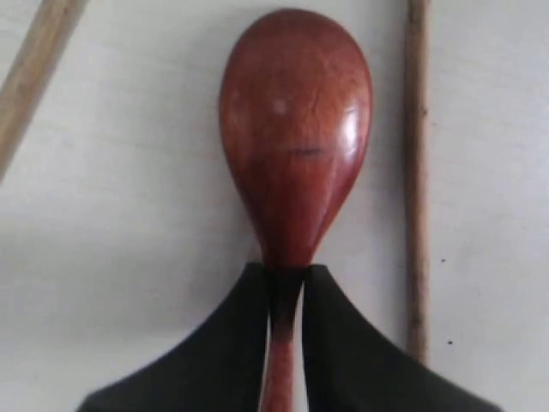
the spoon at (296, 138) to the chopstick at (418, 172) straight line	0.048 meters
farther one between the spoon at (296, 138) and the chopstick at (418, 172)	The chopstick
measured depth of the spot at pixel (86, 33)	0.095 meters
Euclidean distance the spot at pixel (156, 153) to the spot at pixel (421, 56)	0.077 meters
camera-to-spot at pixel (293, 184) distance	0.105 meters
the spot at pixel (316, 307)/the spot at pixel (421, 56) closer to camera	The spot at pixel (316, 307)
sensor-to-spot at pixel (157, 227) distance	0.111 meters
